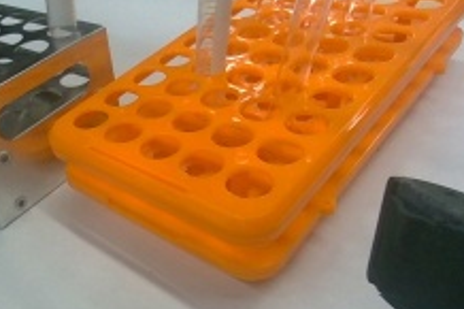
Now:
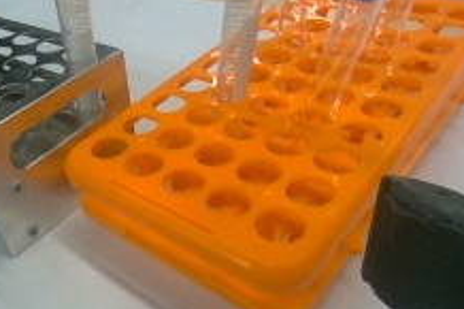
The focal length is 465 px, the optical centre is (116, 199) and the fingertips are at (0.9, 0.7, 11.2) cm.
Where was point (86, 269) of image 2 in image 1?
[70, 237]
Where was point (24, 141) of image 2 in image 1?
[10, 113]
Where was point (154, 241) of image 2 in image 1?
[134, 206]
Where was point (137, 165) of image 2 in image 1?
[116, 133]
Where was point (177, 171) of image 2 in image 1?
[155, 137]
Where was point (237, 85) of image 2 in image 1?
[215, 59]
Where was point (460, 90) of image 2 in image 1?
[434, 60]
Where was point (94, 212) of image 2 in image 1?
[79, 183]
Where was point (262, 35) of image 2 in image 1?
[244, 13]
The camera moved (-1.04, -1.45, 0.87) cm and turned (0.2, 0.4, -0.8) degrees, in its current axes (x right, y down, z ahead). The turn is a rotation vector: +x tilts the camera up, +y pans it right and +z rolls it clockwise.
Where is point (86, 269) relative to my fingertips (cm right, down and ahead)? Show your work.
Same point in image 1: (70, 237)
Lens distortion: small
Without the rotation = (70, 237) rotated by (-0.2, -0.4, 0.8) degrees = (66, 238)
Shift in y = 238 - 269 = -31 px
Pixels from centre = 238 - 199 = 39 px
Depth = (focal length × move down - pixels from centre × move ahead) / shift = (465 × (-1.45) - 39 × 0.87) / (-31) = (-674.25 - 33.93) / (-31) = -708.18 / (-31) = 22.8 cm
Right of the camera = (x - centre x) × depth / focal length = (86 - 116) × 22.8 / 465 = -1.5 cm
Down from the camera = (y - centre y) × depth / focal length = (269 - 199) × 22.8 / 465 = 3.4 cm
From the fingertips = (right, down, depth) - fingertips = (-1.5, 3.4, 22.8) - (0.9, 0.7, 11.2) = (-2.4, 2.7, 11.6) cm
Would the fingertips close on that exact spot? no
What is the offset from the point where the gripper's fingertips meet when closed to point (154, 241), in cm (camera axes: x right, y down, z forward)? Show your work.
Same point in image 1: (134, 206)
Lens distortion: small
Without the rotation = (134, 206) rotated by (-0.2, -0.4, 0.8) degrees = (131, 208)
Shift in y = 208 - 241 = -33 px
Pixels from centre = 208 - 199 = 9 px
Depth = (focal length × move down - pixels from centre × move ahead) / shift = (465 × (-1.45) - 9 × 0.87) / (-33) = (-674.25 - 7.83) / (-33) = -682.08 / (-33) = 20.7 cm
Right of the camera = (x - centre x) × depth / focal length = (154 - 116) × 20.7 / 465 = 1.7 cm
Down from the camera = (y - centre y) × depth / focal length = (241 - 199) × 20.7 / 465 = 1.9 cm
From the fingertips = (right, down, depth) - fingertips = (1.7, 1.9, 20.7) - (0.9, 0.7, 11.2) = (0.8, 1.2, 9.5) cm
Would the fingertips close on that exact spot? no
